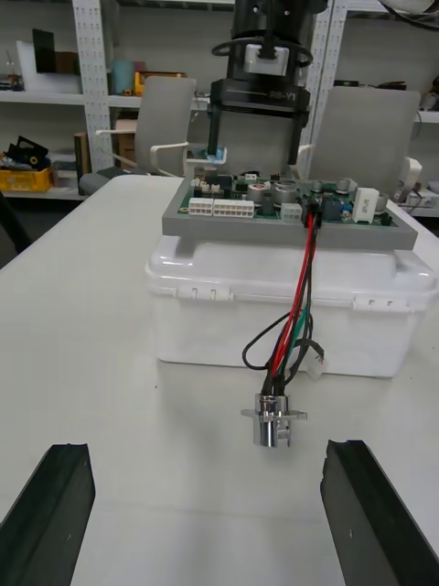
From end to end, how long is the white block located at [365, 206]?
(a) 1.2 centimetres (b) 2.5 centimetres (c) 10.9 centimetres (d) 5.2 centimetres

b

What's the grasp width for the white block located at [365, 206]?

1.5 centimetres.

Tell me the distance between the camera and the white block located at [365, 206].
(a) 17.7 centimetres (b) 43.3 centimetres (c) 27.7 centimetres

c

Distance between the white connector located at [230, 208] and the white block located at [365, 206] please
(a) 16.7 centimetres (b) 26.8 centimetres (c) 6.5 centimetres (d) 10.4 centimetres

d

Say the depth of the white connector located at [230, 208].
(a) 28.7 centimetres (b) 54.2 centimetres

a

